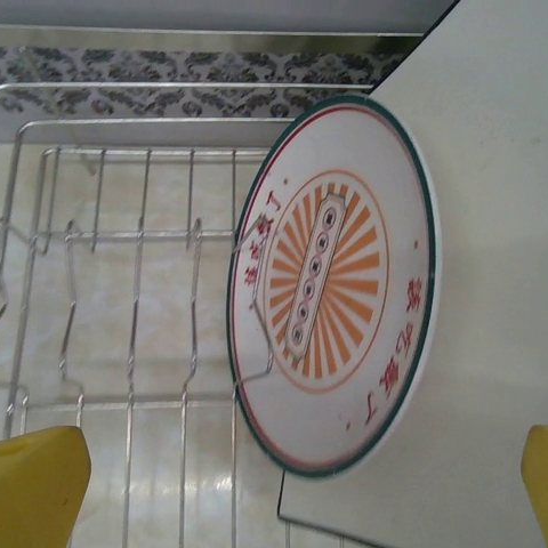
Across the image, toward the dish rack at (8, 410), which way does the small round plate at (335, 271) need to go? Left or right?
Answer:
left
Would 32 centimetres of travel straight ahead put the fingertips further forward than the dish rack at (8, 410)? Answer yes or no.
Answer:
yes
Picture-wise, does getting the small round plate at (335, 271) to the dish rack at (8, 410) require moving it down or up?
Answer:
down
Does a forward translation of 6.1 centimetres leave the gripper's fingertips short of the point level with the small round plate at (335, 271)? Answer yes or no.
Answer:
yes
